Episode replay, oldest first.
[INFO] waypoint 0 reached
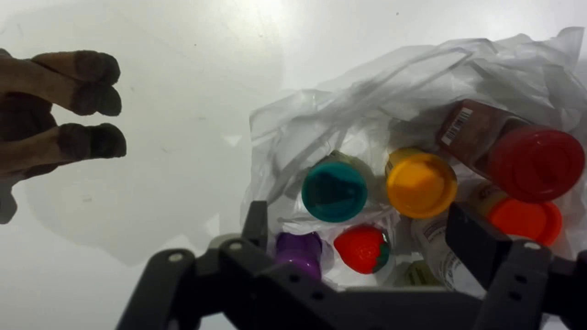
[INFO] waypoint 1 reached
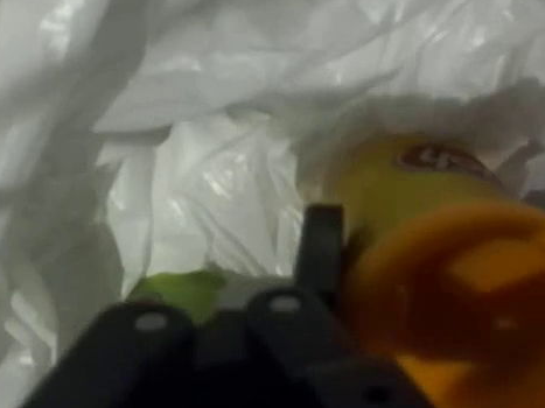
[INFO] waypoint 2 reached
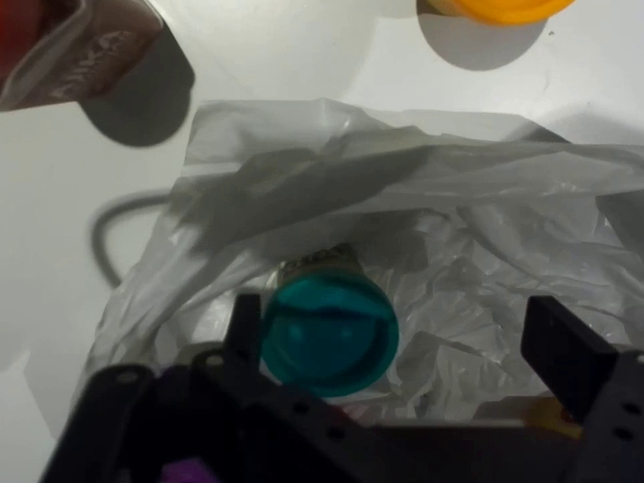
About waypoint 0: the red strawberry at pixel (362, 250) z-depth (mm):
289
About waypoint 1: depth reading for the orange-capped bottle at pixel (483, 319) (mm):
143
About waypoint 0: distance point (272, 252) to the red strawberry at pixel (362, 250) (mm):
82
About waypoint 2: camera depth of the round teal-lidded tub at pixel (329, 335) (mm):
179
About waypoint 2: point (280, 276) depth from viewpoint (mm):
193
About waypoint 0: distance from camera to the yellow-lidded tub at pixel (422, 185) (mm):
251
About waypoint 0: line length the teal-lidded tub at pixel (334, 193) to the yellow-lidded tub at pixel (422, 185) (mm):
66
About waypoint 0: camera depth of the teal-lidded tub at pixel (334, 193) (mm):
261
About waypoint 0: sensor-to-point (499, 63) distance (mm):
222
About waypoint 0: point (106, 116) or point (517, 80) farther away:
point (106, 116)
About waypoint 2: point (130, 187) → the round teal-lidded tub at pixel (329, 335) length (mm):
110
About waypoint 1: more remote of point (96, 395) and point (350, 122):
point (350, 122)
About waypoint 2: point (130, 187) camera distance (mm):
213
